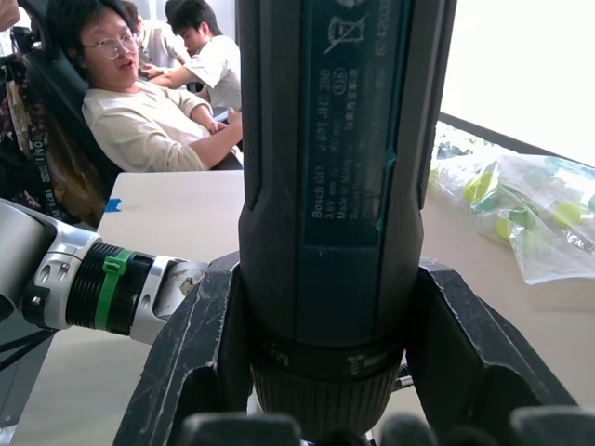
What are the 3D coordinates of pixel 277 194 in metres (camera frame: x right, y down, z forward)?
(-0.004, -0.005, 0.061)

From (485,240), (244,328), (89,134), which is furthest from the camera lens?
(89,134)

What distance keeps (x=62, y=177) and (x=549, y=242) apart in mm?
1046

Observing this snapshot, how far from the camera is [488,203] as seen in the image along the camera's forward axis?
0.53 m

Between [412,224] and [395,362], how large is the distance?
34 millimetres

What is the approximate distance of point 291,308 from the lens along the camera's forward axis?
67 mm

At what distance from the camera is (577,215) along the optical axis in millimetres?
469

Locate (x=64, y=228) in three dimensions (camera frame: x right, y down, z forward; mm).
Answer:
(-154, 4, 237)

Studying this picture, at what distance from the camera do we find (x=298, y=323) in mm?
68

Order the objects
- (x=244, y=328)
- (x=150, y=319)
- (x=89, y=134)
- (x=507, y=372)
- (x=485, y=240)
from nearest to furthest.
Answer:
(x=507, y=372)
(x=244, y=328)
(x=150, y=319)
(x=485, y=240)
(x=89, y=134)

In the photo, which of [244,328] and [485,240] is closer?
[244,328]

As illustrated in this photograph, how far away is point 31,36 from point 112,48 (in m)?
0.19

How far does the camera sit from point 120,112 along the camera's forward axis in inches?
34.50

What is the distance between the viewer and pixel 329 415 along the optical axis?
0.08m

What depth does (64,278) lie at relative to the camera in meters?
0.21

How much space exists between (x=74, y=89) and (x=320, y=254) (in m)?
1.05

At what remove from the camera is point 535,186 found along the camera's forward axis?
1.721 feet

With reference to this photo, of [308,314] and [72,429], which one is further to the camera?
[72,429]

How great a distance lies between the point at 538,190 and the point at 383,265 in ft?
1.83

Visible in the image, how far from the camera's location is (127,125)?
88.2cm

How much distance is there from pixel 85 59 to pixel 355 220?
1051 mm

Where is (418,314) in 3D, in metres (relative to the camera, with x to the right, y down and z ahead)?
(0.025, 0.019, 0.075)

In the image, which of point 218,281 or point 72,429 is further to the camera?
point 72,429
